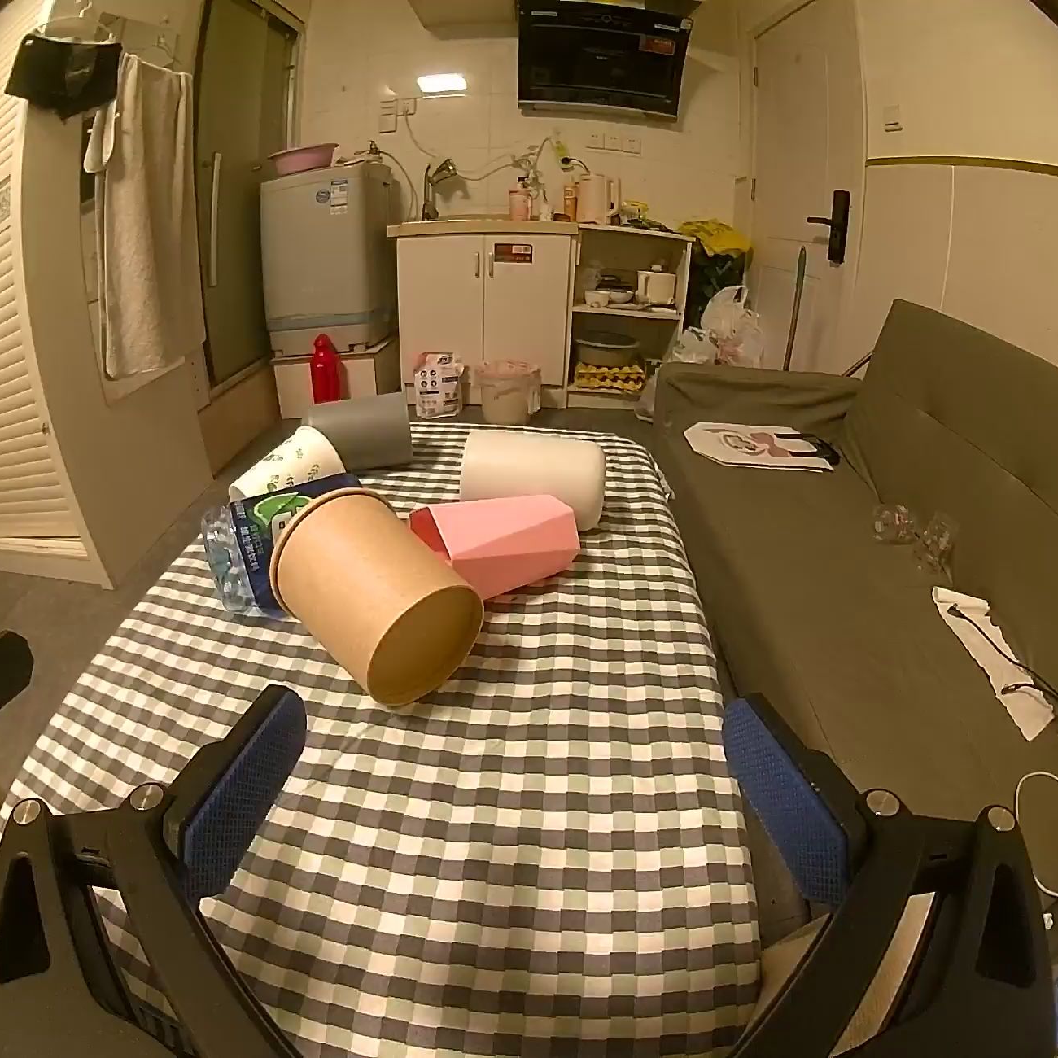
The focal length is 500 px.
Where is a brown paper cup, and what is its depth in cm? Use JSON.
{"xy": [351, 570], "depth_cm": 22.3}
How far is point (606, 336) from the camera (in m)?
2.05
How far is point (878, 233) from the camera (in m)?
0.93
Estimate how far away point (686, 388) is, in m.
1.11
